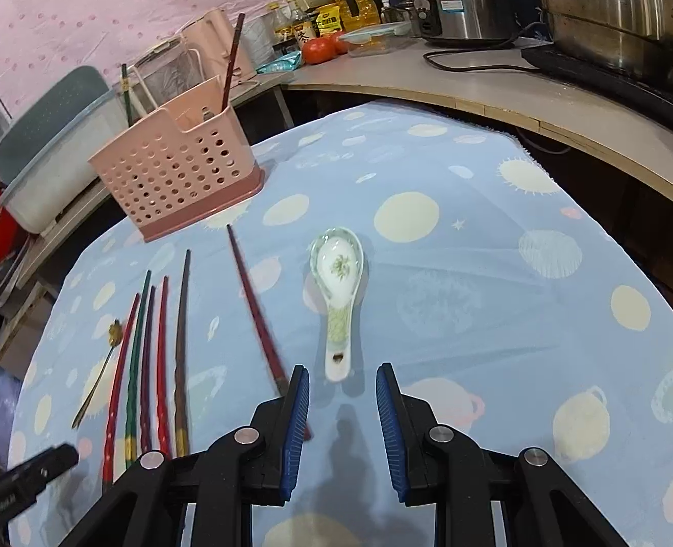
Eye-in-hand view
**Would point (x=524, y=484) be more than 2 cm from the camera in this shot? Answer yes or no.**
Yes

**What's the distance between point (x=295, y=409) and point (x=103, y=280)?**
Around 41.4 cm

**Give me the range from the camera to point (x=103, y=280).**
Around 35.5 cm

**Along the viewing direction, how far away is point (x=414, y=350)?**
Around 16.8 cm

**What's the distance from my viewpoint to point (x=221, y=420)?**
Around 17.0 cm

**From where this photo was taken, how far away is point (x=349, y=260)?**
Around 22.5 cm

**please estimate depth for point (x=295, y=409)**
Around 8.8 cm

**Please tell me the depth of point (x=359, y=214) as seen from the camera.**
Around 26.4 cm

